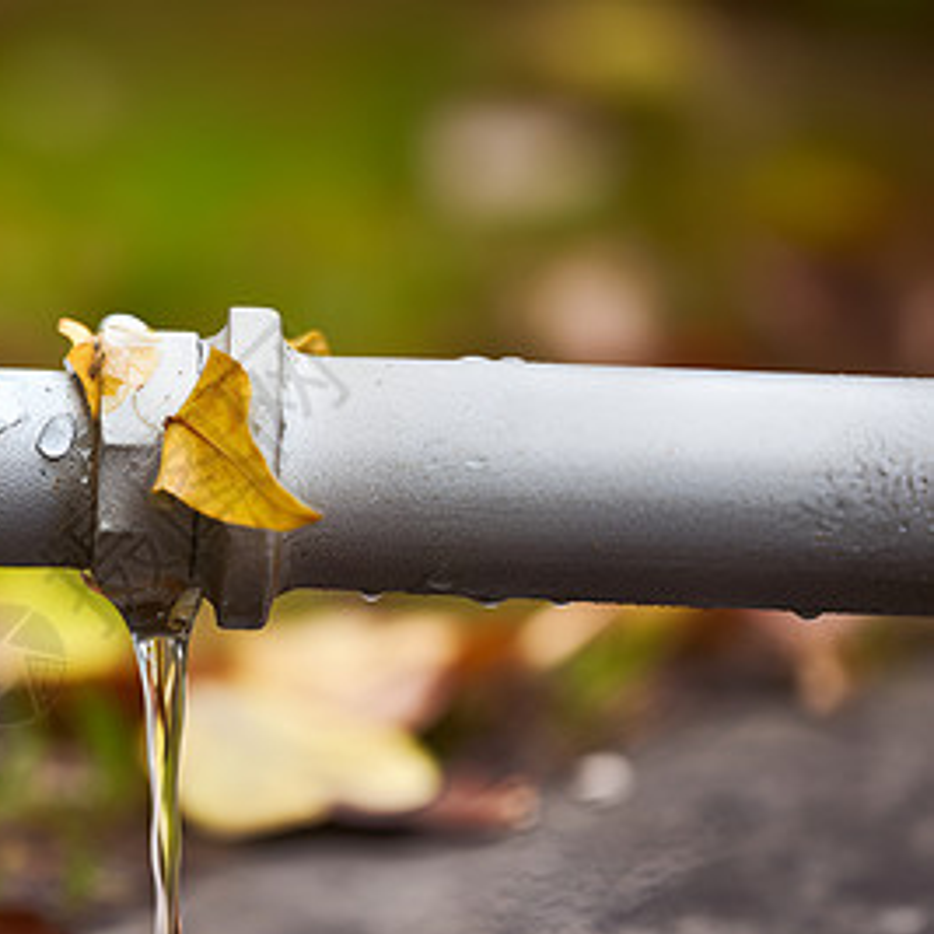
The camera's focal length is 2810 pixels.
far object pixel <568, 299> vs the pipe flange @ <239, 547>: Pixel <568, 299>.
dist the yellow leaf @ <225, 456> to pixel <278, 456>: 11 mm.
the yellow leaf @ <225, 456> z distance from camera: 441 mm.
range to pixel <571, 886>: 609 mm.
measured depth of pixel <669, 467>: 445 mm.
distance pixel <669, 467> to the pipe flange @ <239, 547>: 69 mm.
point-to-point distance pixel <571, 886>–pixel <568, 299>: 522 mm.
